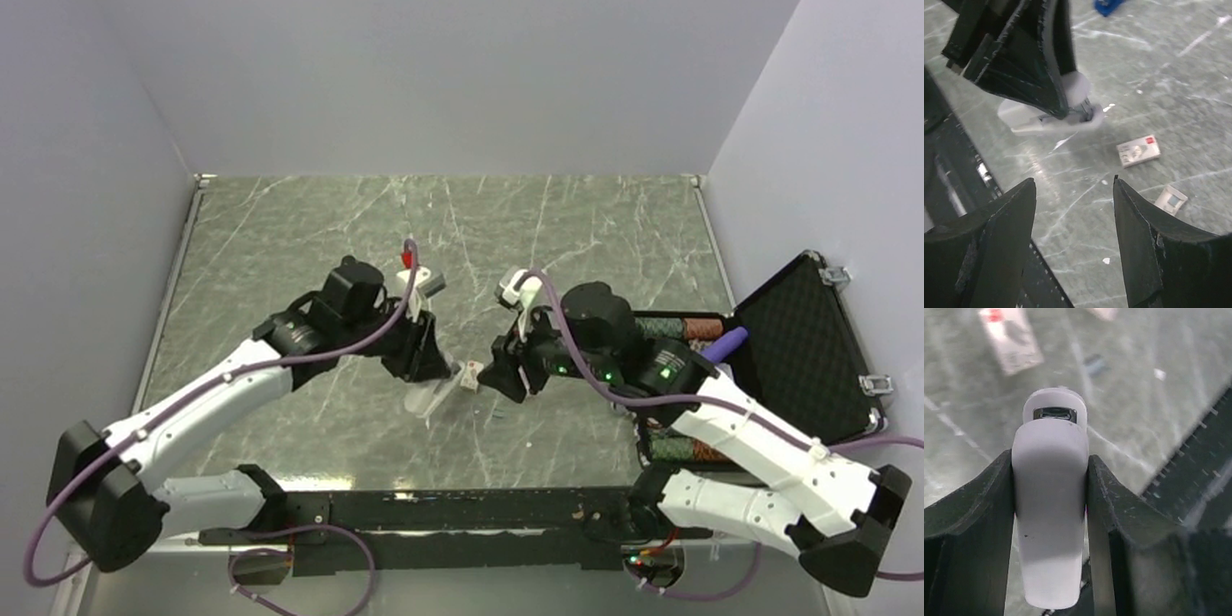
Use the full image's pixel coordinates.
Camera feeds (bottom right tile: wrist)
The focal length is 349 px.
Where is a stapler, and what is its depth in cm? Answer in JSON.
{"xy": [1048, 533], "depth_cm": 13.9}
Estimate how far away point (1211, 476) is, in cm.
38.3
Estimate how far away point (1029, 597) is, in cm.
16.5
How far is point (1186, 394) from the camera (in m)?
0.360
